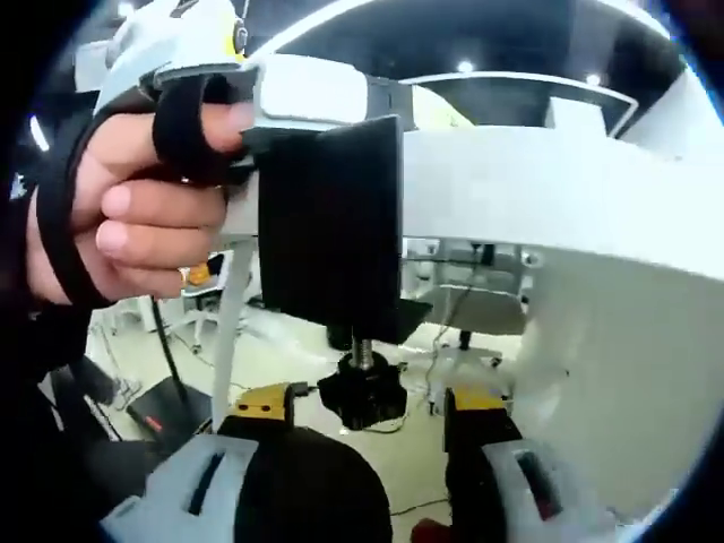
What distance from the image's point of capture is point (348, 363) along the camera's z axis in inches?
3.64

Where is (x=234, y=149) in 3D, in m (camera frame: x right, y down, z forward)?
(-0.039, -0.035, 0.053)

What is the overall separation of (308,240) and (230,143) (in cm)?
3.7

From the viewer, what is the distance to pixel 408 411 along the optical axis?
2.905ft

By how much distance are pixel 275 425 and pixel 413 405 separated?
3.380 feet

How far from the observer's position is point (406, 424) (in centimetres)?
80.6

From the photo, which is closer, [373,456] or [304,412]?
[373,456]

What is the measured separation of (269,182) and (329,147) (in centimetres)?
2.3

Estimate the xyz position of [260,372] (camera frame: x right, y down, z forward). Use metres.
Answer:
(-0.608, 0.548, 1.115)

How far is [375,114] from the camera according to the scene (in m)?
0.059

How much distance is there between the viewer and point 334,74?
0.047 metres

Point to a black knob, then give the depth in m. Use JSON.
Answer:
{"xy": [362, 396], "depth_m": 0.086}

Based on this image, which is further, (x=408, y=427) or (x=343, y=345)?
(x=343, y=345)

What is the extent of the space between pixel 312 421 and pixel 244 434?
3.139 feet

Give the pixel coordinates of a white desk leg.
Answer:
(611, 375)

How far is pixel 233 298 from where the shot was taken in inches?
22.35

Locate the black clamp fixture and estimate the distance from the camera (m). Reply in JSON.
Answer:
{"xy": [328, 227], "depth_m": 0.054}

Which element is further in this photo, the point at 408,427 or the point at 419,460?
the point at 408,427

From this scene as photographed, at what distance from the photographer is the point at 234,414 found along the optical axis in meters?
0.068

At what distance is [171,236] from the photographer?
0.063 metres
